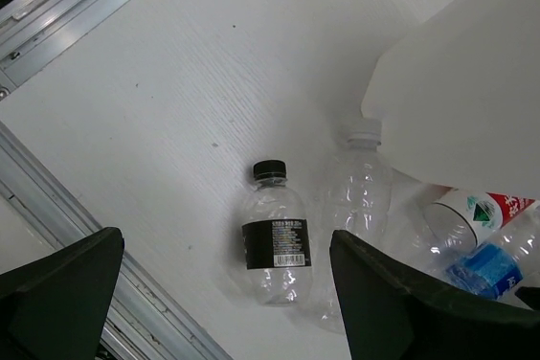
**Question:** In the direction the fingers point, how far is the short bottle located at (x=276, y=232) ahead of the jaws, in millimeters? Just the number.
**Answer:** 102

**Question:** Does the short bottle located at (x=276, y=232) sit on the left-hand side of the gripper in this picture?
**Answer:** no

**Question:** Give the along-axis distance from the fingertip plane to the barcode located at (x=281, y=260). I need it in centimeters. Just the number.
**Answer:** 8.0

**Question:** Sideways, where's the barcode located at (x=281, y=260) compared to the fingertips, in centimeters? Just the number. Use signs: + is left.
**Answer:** -4.3

